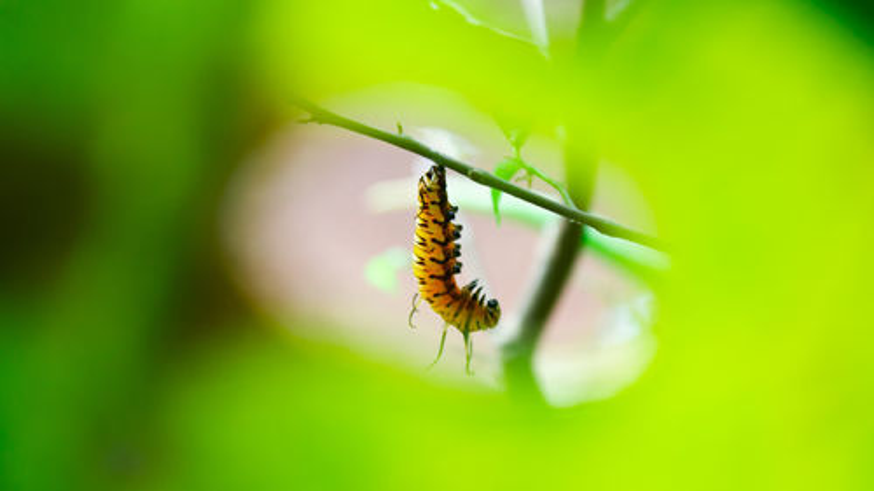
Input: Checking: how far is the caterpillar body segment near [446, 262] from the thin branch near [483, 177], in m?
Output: 0.06 meters
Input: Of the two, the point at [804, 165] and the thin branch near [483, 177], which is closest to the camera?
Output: The point at [804, 165]
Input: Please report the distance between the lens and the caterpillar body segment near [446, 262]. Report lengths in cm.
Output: 24 centimeters
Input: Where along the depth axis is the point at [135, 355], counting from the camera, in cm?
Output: 25 centimeters
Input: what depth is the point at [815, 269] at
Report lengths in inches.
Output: 6 inches
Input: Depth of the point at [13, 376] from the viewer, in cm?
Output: 23 centimeters
